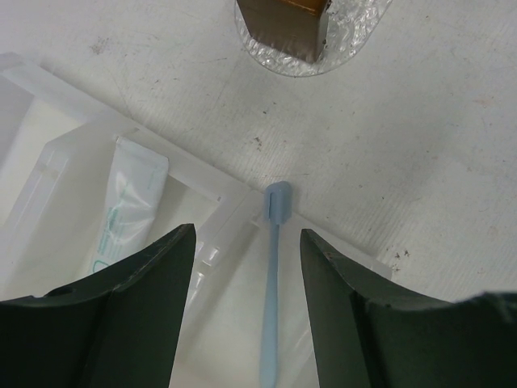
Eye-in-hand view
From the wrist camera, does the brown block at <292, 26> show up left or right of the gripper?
Right.
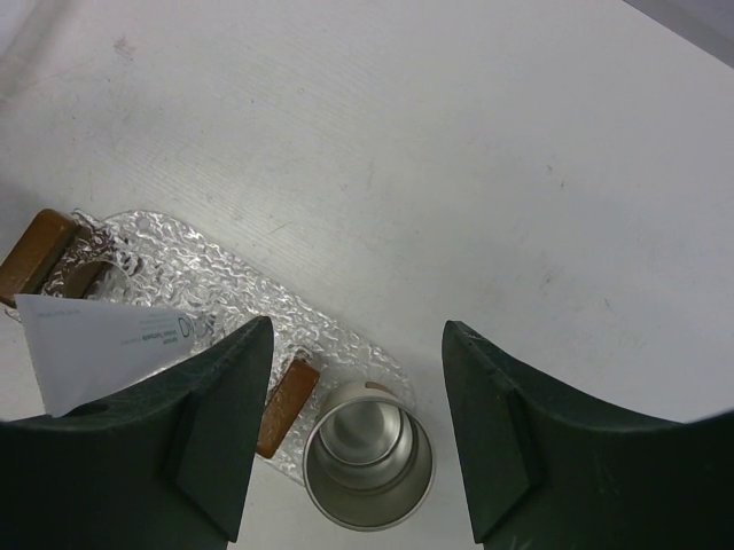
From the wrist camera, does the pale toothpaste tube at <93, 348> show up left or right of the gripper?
Left.
